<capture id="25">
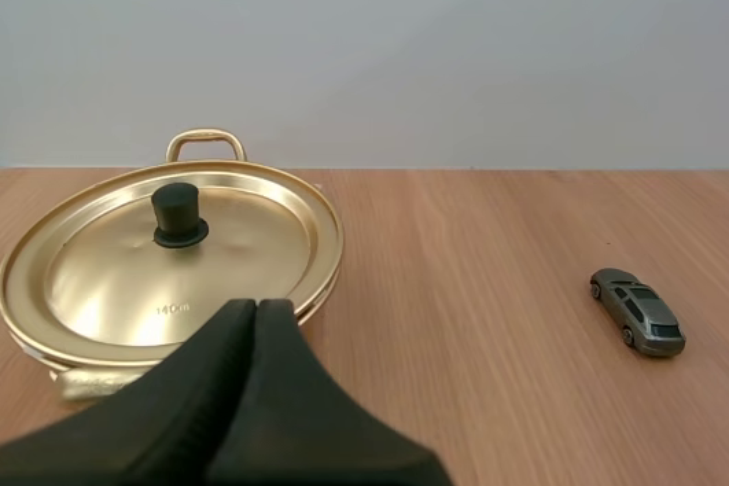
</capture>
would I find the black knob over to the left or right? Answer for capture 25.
Left
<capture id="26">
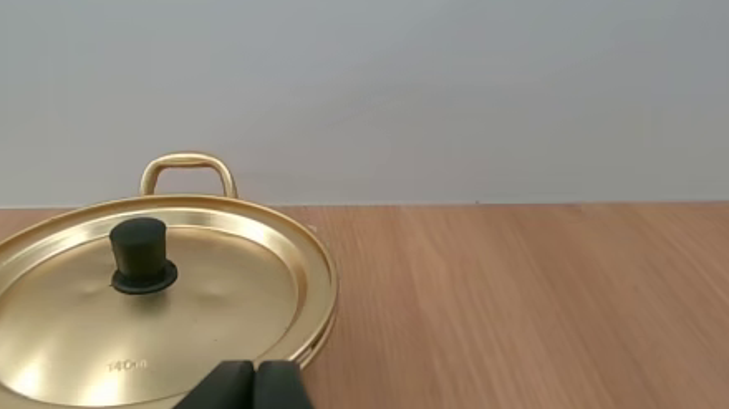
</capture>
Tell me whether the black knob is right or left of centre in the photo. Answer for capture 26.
Left
